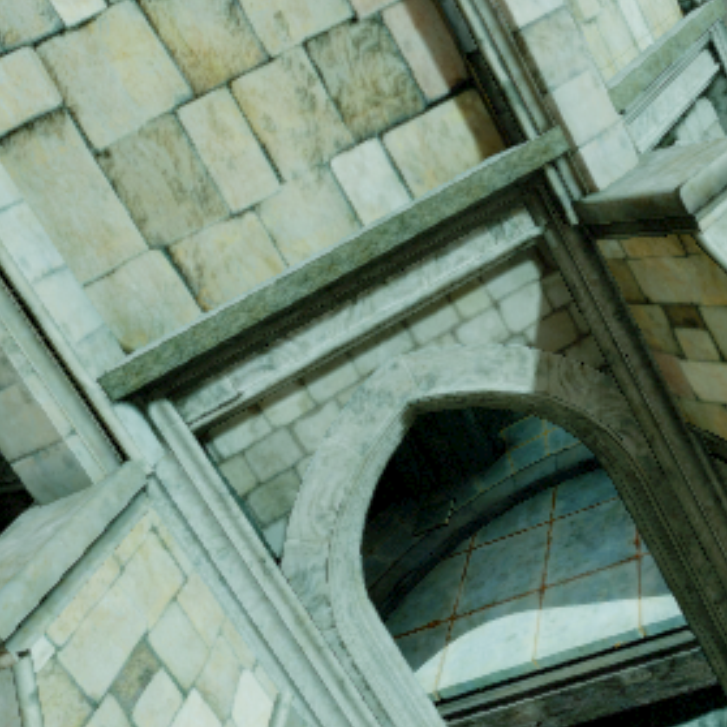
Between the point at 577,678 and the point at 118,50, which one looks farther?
the point at 577,678

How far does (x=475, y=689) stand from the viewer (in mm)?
13044

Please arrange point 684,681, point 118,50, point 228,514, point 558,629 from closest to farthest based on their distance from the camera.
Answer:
point 118,50
point 228,514
point 684,681
point 558,629

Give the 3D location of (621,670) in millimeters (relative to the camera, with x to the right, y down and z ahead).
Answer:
(3493, 3966, 11620)

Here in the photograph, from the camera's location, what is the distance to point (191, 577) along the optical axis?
246 inches

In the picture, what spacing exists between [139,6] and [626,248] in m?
3.71

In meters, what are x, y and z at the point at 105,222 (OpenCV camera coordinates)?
(-1.70, -1.00, 5.96)

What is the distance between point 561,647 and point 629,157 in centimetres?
856

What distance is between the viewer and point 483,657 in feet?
43.3

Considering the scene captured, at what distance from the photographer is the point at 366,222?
19.8ft

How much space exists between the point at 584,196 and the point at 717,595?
363 centimetres

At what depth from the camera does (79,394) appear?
587cm

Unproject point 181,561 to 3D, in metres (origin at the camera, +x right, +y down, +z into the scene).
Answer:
(-1.13, 1.22, 6.21)

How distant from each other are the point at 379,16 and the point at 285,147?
3.71 ft

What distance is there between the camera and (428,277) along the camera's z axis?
6.08 metres

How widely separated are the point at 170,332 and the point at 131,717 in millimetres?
2257

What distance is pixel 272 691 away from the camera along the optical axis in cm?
656

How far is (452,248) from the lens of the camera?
6.03 meters

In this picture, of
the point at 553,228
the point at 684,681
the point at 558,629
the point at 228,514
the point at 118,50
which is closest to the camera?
the point at 118,50

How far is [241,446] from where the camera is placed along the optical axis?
21.2 ft

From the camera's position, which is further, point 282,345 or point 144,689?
point 282,345

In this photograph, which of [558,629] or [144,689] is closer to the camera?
[144,689]

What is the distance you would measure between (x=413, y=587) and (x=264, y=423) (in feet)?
33.2
